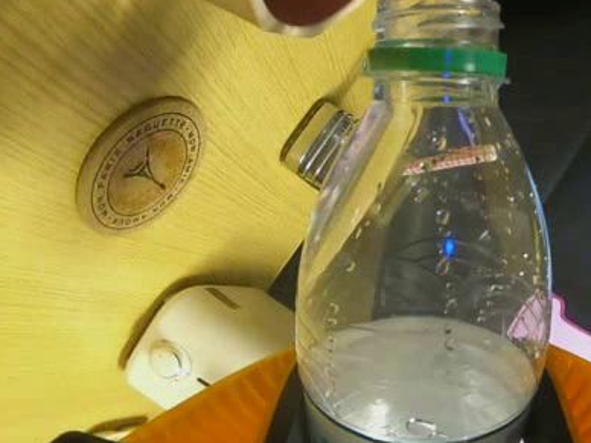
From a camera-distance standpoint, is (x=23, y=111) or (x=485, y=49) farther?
(x=23, y=111)

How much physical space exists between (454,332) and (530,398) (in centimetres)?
3.4

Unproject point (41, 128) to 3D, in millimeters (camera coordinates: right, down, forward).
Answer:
(-113, -39, 195)

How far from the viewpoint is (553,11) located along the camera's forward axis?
0.648 meters

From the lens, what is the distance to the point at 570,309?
0.595m

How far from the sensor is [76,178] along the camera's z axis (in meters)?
0.232

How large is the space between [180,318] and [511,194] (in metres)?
0.306

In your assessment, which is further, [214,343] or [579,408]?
[214,343]

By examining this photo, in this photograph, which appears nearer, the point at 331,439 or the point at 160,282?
the point at 331,439

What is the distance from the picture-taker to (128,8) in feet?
0.631

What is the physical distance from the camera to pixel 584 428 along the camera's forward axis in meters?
0.087

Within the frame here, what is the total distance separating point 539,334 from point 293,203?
41.0cm

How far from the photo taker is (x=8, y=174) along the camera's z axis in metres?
0.193

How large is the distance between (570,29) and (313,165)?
54.6 cm

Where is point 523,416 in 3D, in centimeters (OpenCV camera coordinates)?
(5.1, 5.7, 10.5)

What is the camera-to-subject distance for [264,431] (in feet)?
0.347

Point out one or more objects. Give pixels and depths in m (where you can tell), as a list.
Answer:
- little glass jar (319, 143)
- round wooden coaster (139, 165): 0.262 m
- clear plastic bottle (425, 241)

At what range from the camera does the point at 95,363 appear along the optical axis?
349 mm
